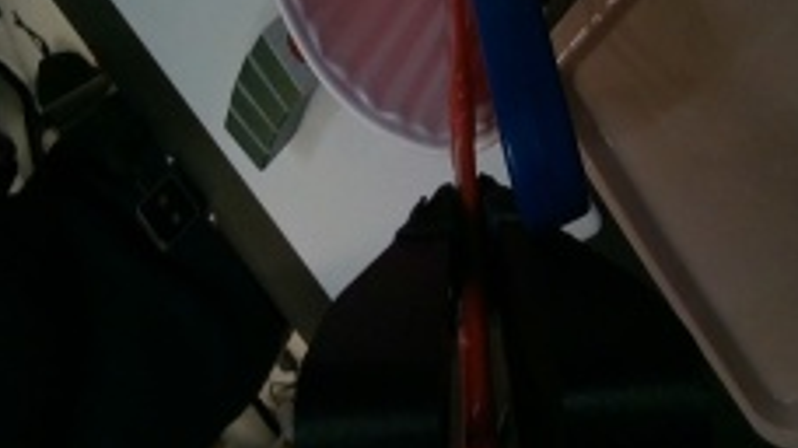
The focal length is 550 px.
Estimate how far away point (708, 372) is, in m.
0.314
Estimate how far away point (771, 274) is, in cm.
26.4
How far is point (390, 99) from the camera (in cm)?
20.1
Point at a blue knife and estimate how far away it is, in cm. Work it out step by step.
Position in the image: (512, 68)
Endpoints: (481, 45), (546, 30)
Apparent size = sqrt((546 - 481)**2 + (45 - 30)**2) = 67 px
Actual size ~ 1.3 cm
Depth = focal length * actual size / apparent size = 550 * 1.3 / 67 = 10.7 cm
